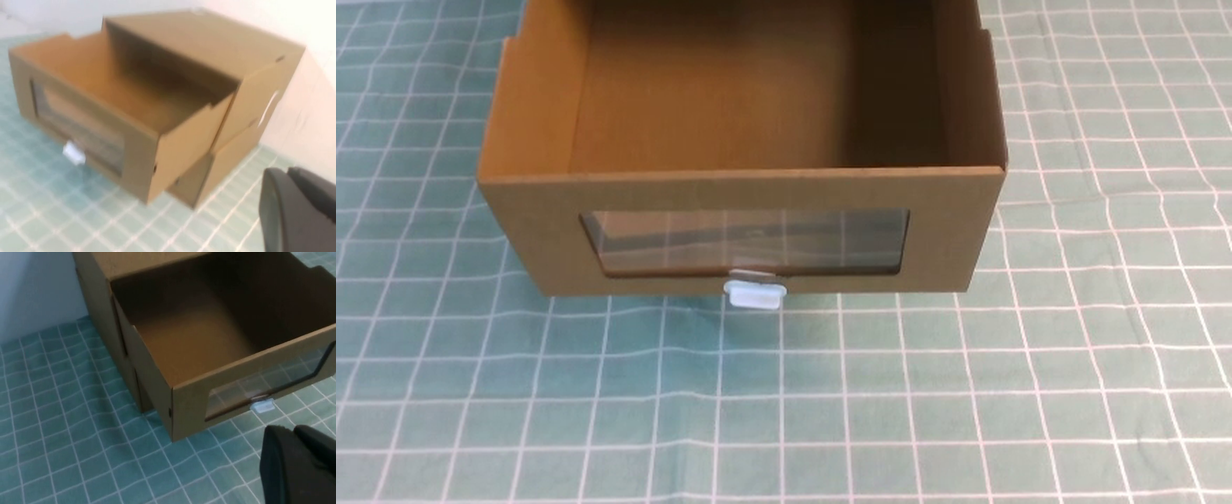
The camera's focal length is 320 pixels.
- more distant of the shoe box located at (210, 47) / point (247, 204): Point (247, 204)
- point (302, 74) depth estimate: 28.2 inches
- distance to point (312, 170) minus distance to point (193, 196): 7.6 inches
